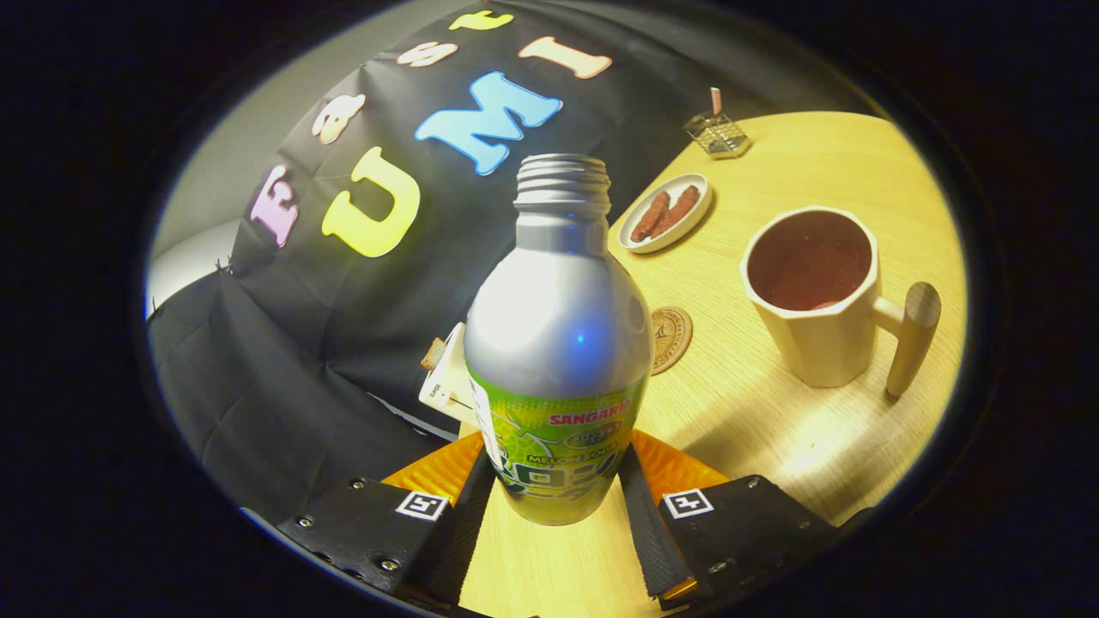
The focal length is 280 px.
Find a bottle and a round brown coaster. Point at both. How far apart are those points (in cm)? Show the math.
Bottle: at (558, 343), depth ≈ 7.2 cm
Round brown coaster: at (671, 336), depth ≈ 29.9 cm
Difference in the image plane ≈ 12.8 cm
Depth difference = 29.9 − 7.2 = 22.7 cm
Total distance = √(difference in the image plane² + depth difference²) = √(12.8² + 22.7²) = 26.1 cm
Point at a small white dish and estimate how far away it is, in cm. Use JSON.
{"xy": [665, 215], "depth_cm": 45.1}
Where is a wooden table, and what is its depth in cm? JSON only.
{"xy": [773, 412], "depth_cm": 16.2}
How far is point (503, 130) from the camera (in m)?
0.563
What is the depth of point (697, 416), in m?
0.218
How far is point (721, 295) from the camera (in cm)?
27.7
